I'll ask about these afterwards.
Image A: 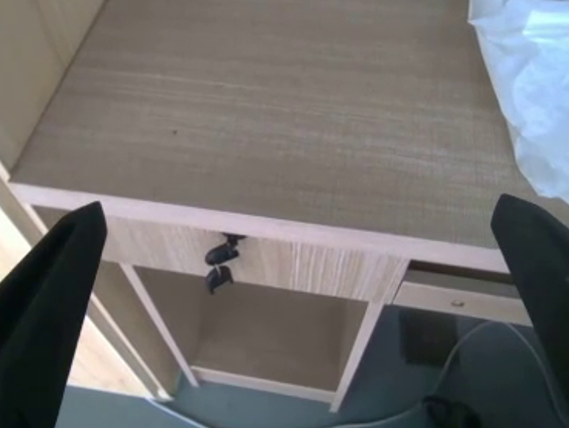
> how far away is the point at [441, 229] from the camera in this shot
33.8 centimeters
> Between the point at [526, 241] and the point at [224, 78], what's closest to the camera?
the point at [526, 241]
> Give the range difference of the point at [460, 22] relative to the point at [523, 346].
-52.1 centimeters
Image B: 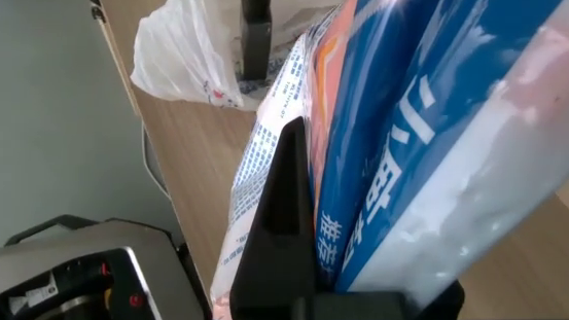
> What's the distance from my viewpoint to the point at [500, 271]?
42.3 centimeters
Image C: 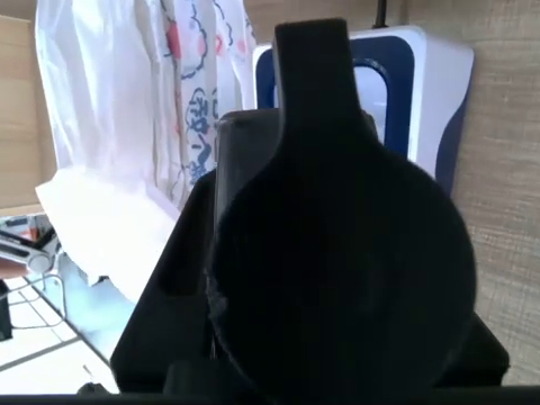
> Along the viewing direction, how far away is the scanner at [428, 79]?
16.7 centimeters
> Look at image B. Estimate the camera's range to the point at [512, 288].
41.6 centimeters
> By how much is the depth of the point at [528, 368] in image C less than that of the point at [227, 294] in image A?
72.0 centimeters
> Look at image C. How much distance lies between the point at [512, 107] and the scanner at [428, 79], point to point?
5.4 centimeters
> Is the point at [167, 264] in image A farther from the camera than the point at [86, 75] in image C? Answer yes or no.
yes
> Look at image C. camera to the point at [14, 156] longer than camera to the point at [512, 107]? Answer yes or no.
yes
